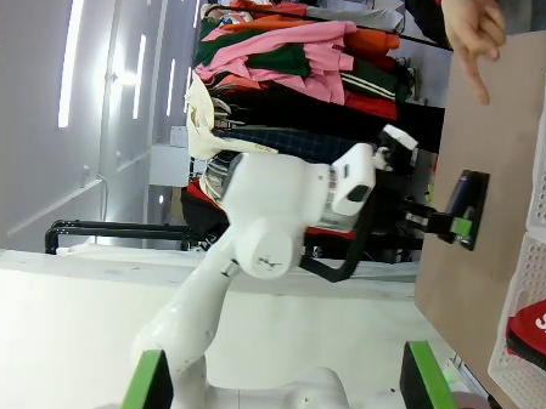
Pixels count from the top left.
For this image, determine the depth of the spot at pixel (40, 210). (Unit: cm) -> 254.6 cm
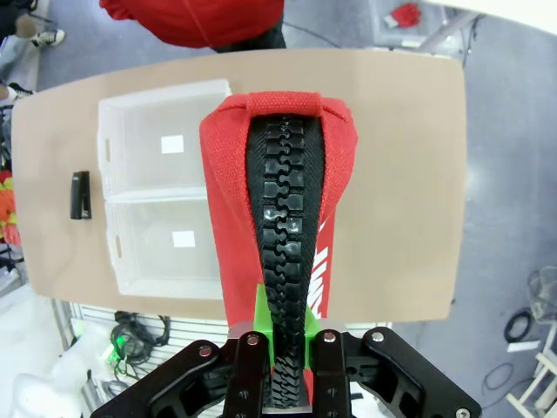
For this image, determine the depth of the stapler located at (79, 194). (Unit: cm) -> 64.1 cm
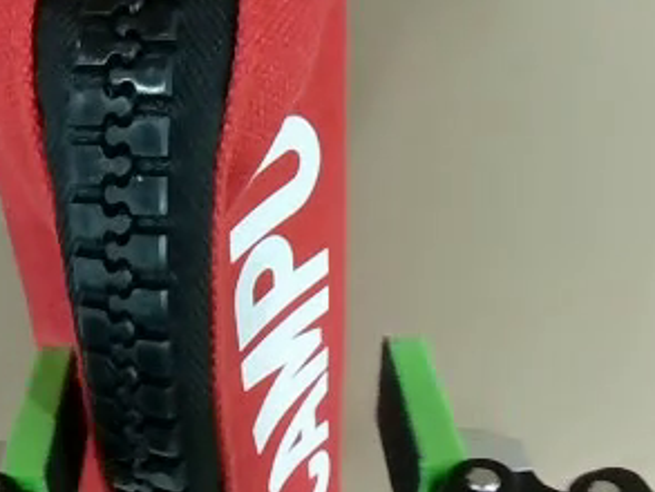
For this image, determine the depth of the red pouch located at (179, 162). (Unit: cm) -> 10.6 cm
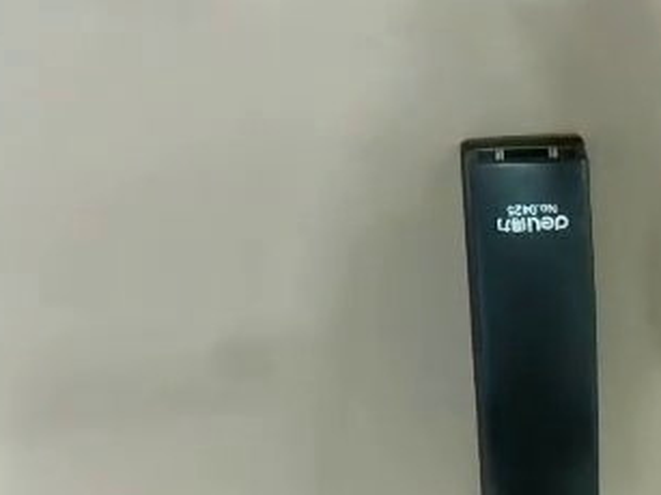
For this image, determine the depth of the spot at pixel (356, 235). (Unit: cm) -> 21.8 cm
